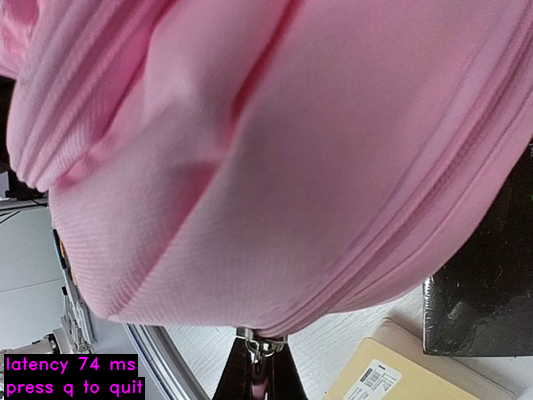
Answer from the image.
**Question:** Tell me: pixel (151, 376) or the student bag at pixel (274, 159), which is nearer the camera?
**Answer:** the student bag at pixel (274, 159)

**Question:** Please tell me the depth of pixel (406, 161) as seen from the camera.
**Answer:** about 2.3 inches

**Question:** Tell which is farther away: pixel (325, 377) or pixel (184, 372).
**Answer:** pixel (184, 372)

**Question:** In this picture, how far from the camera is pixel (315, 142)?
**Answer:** about 2.4 inches

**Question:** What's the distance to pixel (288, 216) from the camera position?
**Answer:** about 2.6 inches

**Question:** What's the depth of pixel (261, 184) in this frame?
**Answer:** about 2.6 inches

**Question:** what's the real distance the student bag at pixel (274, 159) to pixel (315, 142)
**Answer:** about 0.4 inches

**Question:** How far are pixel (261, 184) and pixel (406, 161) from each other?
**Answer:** about 1.3 inches

